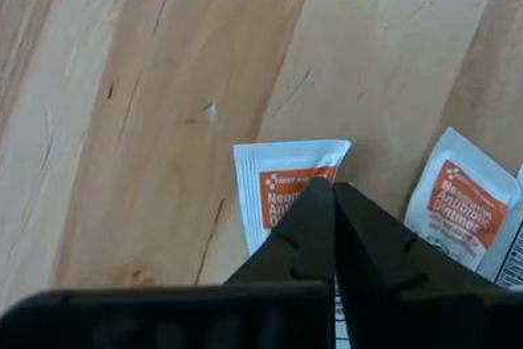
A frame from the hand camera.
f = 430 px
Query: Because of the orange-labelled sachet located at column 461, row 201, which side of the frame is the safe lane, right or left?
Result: left
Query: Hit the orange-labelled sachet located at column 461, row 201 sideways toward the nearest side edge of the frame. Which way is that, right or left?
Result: right
